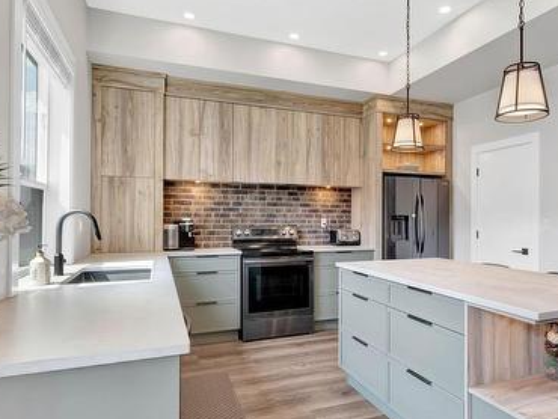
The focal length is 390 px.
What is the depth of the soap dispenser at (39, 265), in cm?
206.4
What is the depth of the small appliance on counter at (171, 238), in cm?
407.4
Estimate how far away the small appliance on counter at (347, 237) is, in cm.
480.1
